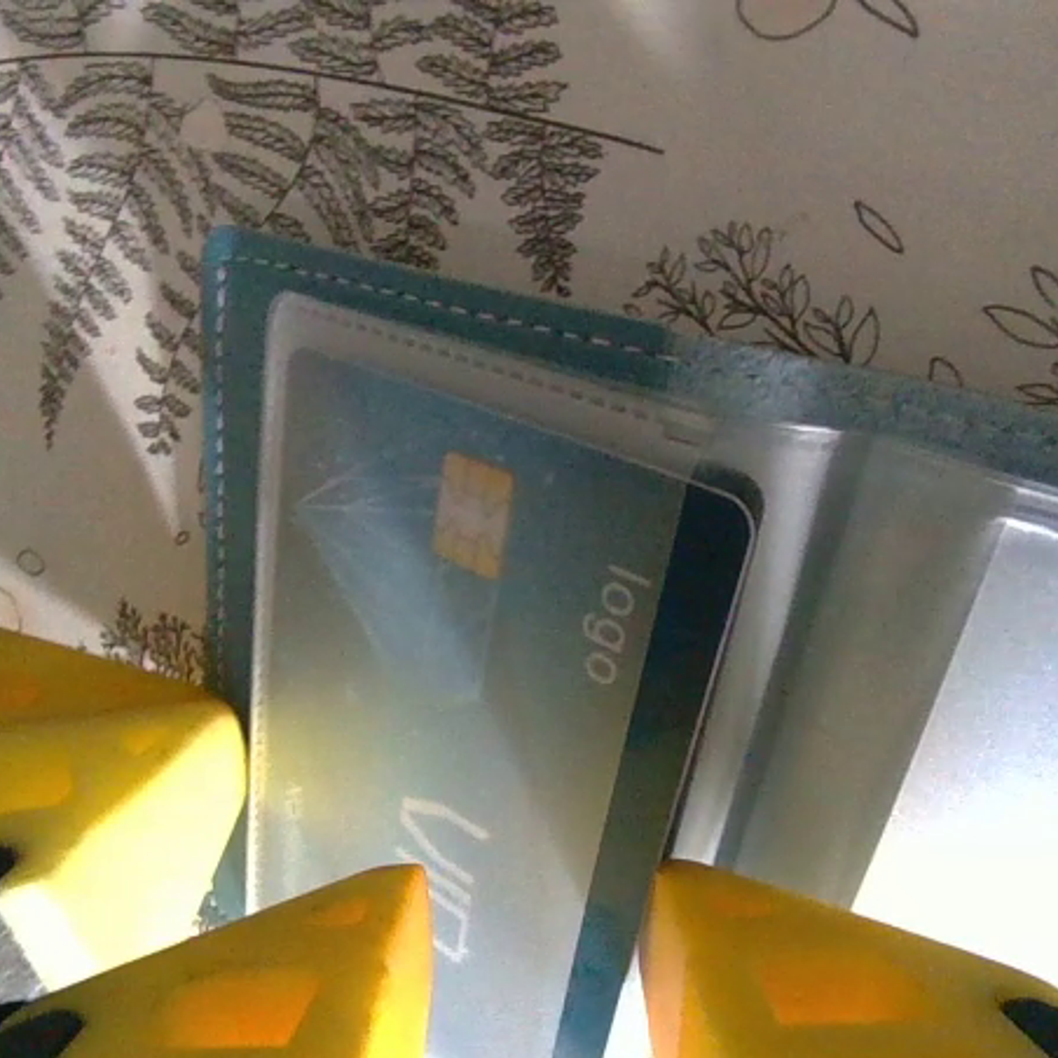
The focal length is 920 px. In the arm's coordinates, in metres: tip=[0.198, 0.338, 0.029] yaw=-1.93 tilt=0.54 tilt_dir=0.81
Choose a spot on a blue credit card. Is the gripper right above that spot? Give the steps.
Blue credit card: at (499, 609)
Going straight down, the gripper lands at: (556, 885)
Offset right in the picture ≈ -0.005 m
Offset up in the picture ≈ 0.030 m
Picture right, in the arm's axes = (cos(yaw), sin(yaw)) = (cos(-1.93), sin(-1.93)) = (-0.352, -0.936)
Picture up, in the arm's axes = (-sin(yaw), cos(yaw)) = (0.936, -0.352)
Move = offset right * picture right + offset up * picture up = -0.005 * (-0.352, -0.936) + 0.030 * (0.936, -0.352) = (0.030, -0.006) m
New position = tip + move = (0.198, 0.338) + (0.030, -0.006) = (0.228, 0.332) m
Length of the move = sqrt(0.030^2 + (-0.006)^2) = 0.031 m
Lined up (within 0.02 m)? 0.031 >= 0.02, so no
